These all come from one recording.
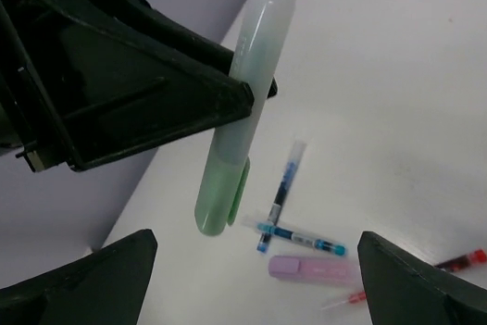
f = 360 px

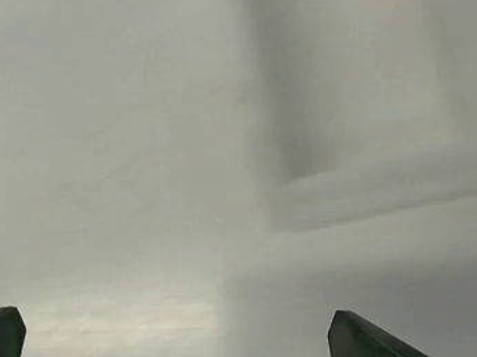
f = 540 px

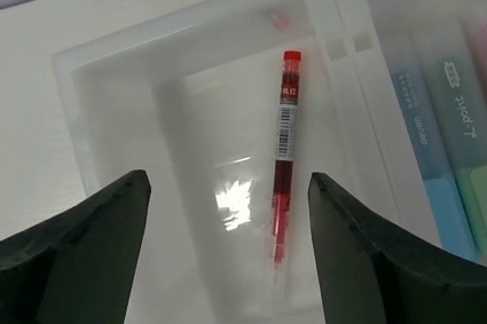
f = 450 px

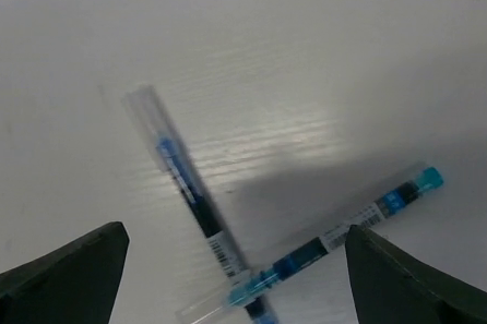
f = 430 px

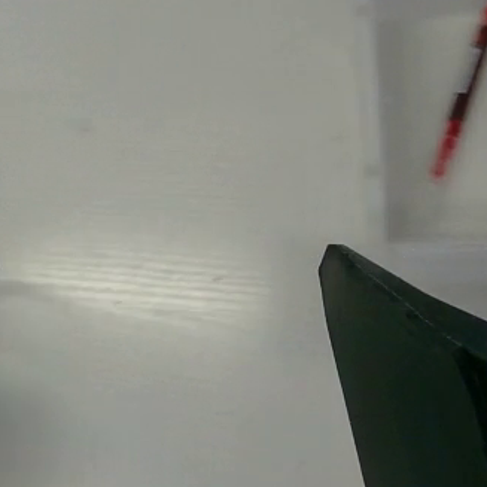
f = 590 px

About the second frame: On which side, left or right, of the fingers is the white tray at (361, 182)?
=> Right
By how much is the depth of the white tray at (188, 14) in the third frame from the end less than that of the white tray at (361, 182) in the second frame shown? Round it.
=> 0.12 m
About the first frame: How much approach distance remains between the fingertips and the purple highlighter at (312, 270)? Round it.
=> 0.09 m
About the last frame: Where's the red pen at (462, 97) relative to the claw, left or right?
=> Right
